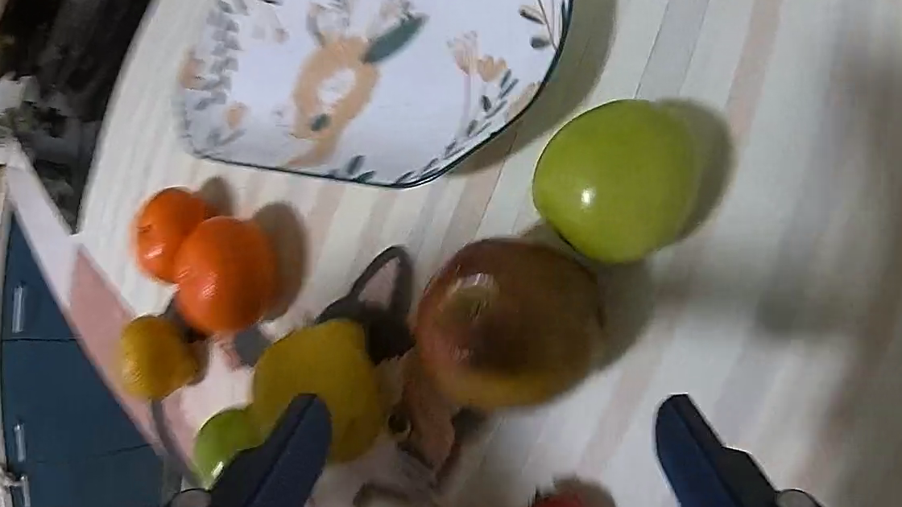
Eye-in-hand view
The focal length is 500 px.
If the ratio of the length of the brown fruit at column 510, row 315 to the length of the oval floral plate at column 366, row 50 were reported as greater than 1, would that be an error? Yes
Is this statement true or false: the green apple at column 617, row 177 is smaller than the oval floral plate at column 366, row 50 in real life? True
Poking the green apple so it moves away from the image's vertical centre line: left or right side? Left
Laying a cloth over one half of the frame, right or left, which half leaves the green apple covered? Right
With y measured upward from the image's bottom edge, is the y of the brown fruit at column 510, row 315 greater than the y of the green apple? No
